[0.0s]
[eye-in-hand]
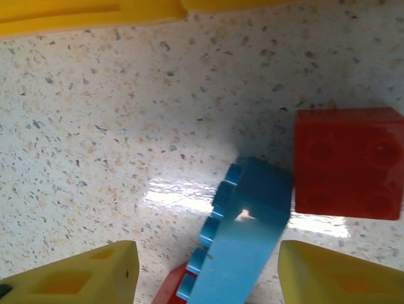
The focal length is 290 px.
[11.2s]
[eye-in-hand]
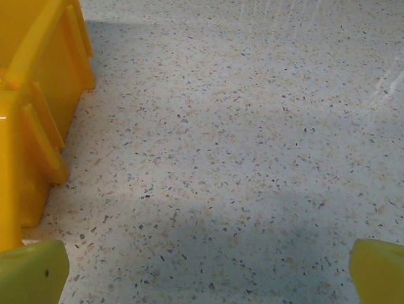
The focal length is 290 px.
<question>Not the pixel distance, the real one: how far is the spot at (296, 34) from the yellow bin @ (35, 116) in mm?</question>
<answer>278</answer>
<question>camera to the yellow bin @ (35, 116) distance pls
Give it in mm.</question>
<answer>133</answer>
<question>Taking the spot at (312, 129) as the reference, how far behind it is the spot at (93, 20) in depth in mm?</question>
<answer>77</answer>
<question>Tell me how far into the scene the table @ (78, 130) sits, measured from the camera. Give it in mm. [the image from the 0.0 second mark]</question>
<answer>140</answer>
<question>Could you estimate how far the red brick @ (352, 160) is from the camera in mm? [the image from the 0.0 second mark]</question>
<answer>84</answer>
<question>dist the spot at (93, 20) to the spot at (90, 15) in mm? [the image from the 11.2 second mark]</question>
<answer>13</answer>
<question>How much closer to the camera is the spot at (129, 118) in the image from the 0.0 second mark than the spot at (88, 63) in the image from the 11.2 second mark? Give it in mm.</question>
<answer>89</answer>
